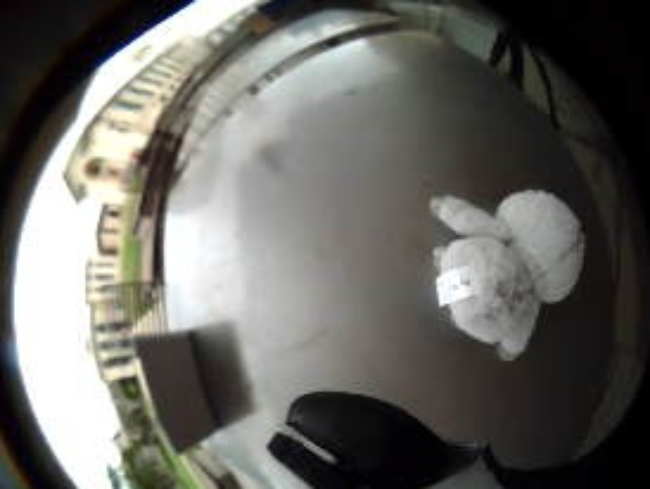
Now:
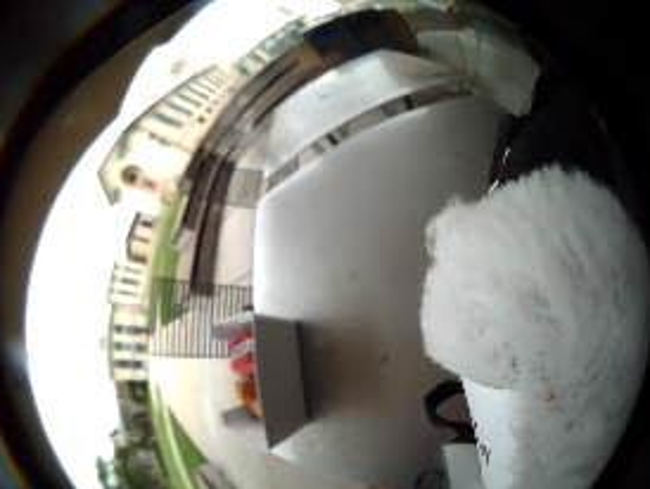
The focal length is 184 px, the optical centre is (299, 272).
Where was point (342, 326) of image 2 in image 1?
[221, 343]
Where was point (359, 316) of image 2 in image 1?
[231, 337]
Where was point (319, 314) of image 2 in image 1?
[206, 327]
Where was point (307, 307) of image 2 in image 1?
[199, 317]
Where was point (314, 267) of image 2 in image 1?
[201, 274]
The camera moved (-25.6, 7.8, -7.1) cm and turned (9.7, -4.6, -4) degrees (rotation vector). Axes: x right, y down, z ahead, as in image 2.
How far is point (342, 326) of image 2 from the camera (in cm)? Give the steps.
In image 1: (221, 343)
Lens distortion: too large to triangulate
Depth: about 41.9 cm
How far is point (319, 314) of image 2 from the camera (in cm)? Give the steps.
In image 1: (206, 327)
Lens distortion: too large to triangulate
Depth: about 46.8 cm
